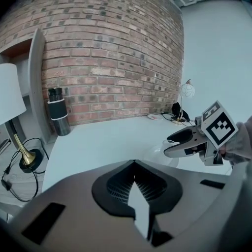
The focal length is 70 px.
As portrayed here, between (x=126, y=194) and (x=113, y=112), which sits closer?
(x=126, y=194)

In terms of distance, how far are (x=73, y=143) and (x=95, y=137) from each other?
113 millimetres

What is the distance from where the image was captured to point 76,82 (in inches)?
14.53

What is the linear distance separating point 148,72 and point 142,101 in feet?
0.844

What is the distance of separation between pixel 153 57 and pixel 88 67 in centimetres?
53.3

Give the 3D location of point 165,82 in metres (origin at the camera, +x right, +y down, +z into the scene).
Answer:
(0.402, -0.468, 0.647)

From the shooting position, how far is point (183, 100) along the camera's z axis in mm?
798

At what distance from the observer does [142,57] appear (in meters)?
0.446

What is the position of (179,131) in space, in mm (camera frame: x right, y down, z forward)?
(182, 20, 217)

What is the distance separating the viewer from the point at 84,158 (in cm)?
25.4

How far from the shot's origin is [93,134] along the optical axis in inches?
15.62

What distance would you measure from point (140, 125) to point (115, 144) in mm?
250

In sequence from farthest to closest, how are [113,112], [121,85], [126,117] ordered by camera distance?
[126,117]
[113,112]
[121,85]

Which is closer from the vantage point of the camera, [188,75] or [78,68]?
[78,68]

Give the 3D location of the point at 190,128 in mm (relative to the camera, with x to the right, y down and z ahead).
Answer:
(200, 9, 181)

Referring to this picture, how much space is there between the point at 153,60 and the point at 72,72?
0.629 metres

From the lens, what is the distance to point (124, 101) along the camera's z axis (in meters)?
0.561

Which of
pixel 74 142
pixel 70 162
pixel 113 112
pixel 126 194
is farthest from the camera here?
pixel 113 112

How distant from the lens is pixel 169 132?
0.451m

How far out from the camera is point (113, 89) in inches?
19.18

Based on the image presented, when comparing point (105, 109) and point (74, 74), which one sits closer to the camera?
point (74, 74)

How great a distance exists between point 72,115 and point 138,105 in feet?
1.662

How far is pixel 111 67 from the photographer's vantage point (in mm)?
411
